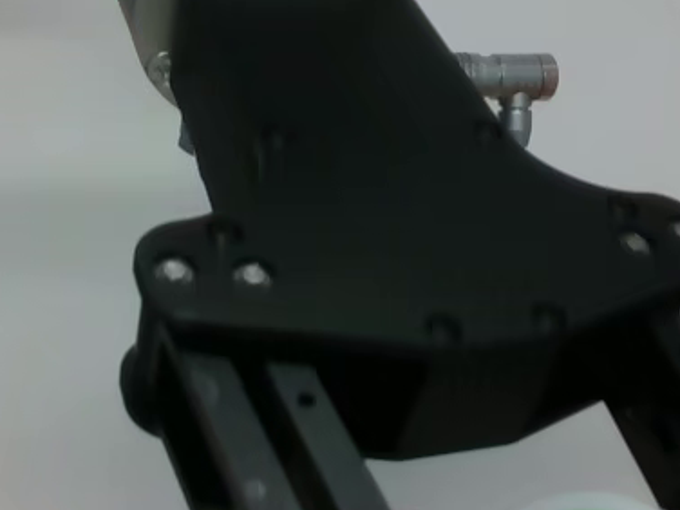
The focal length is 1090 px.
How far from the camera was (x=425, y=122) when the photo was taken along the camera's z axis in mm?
184

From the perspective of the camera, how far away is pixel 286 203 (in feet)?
0.525

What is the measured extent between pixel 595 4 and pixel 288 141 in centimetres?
59.1

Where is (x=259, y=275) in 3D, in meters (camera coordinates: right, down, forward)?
(-0.011, 0.003, 0.147)

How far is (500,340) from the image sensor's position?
0.478ft

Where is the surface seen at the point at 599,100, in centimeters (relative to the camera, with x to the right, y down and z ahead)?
(14.9, -8.9, 63.1)

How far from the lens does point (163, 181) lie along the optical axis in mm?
531

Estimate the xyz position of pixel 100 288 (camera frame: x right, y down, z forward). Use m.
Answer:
(-0.103, 0.014, 0.472)

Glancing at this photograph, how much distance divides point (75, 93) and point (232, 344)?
46.7cm

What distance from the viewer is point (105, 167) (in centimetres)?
53.5

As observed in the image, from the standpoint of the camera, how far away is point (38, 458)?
1.321 ft

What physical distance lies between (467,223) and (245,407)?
1.89 inches

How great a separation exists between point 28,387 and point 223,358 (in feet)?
1.008

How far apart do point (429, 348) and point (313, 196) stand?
0.108 ft

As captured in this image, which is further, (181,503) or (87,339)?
(87,339)

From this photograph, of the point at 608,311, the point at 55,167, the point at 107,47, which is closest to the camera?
the point at 608,311

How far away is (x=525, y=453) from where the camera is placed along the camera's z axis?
429 mm

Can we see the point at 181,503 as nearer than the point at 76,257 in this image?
Yes

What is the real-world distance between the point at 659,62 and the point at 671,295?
54.3 cm

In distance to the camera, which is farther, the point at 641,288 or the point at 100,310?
the point at 100,310

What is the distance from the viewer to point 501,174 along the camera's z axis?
175 millimetres

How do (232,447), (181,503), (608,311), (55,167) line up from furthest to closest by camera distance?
(55,167) → (181,503) → (608,311) → (232,447)

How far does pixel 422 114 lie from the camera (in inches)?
7.29
